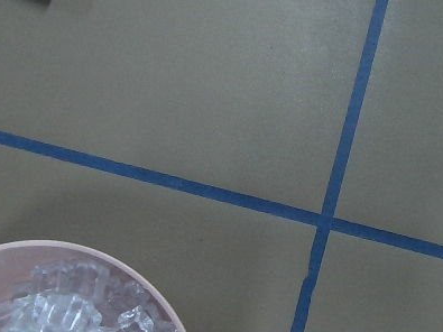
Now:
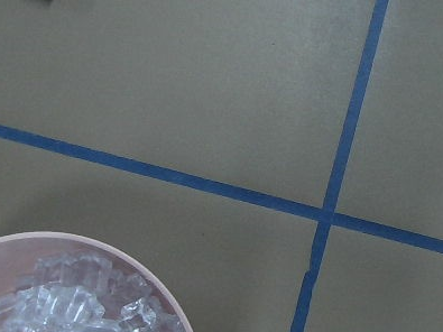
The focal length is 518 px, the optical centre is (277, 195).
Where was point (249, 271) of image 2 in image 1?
[248, 277]
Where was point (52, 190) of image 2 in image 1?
[49, 195]
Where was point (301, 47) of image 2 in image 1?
[299, 51]
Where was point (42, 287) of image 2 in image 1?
[38, 295]
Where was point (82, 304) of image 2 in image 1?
[79, 312]
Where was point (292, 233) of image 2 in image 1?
[290, 239]
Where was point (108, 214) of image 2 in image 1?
[105, 220]
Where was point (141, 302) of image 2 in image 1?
[138, 310]
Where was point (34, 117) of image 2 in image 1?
[31, 122]
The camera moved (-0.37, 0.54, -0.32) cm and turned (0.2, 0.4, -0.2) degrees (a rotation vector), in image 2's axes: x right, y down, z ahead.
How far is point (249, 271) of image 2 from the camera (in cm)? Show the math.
Same point in image 1: (248, 277)
Lens distortion: small
Without the rotation = (248, 277) rotated by (-0.2, -0.4, 0.2) degrees = (244, 279)
Shift in y = 279 - 271 = 8 px, too small to triangulate
Depth ≈ 40.1 cm
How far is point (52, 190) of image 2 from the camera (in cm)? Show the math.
Same point in image 1: (49, 195)
Lens distortion: small
Without the rotation = (49, 195) rotated by (-0.2, -0.4, 0.2) degrees = (45, 196)
Shift in x = 45 - 52 = -7 px, too small to triangulate
Depth ≈ 41.2 cm
